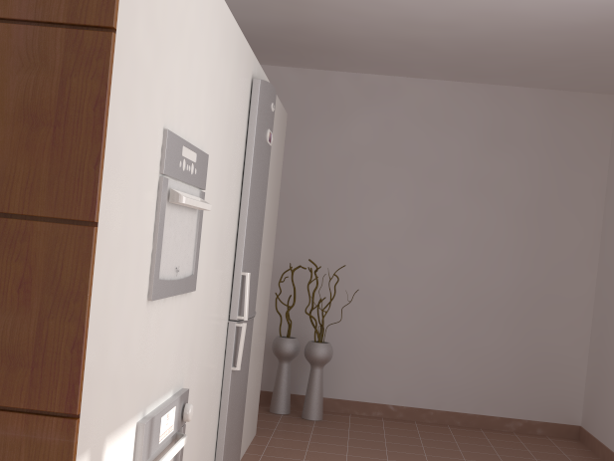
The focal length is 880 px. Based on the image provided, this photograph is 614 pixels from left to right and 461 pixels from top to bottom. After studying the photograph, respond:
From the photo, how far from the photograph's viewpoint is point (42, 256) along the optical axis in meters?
1.82

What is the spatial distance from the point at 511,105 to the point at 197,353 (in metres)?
4.03

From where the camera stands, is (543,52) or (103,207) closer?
(103,207)

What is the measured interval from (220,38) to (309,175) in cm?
353

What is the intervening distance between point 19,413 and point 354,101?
16.3 ft

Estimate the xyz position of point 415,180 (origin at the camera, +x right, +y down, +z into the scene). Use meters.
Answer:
(0.79, -0.36, 6.47)

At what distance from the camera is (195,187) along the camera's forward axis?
2824 mm

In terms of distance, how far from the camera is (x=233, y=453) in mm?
3950

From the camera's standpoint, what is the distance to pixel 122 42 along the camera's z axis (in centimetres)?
189

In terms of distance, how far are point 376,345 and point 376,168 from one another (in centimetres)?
129

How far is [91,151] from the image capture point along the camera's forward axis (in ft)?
5.96

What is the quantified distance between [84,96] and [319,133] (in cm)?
476

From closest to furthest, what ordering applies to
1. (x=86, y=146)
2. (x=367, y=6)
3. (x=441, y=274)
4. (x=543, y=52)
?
(x=86, y=146) < (x=367, y=6) < (x=543, y=52) < (x=441, y=274)

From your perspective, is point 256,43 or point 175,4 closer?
point 175,4

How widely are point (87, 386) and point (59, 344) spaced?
0.38ft

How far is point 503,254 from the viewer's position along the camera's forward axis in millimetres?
6419

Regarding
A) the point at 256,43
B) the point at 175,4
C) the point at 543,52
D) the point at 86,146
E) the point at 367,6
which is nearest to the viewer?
the point at 86,146

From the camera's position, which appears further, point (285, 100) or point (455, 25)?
point (285, 100)

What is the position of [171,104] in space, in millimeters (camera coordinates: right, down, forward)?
(-364, -340, 2390)

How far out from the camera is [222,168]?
3299 mm

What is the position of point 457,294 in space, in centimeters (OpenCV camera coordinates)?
(110, 47, 643)

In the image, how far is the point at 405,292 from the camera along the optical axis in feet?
21.2

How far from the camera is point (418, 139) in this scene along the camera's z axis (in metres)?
6.48
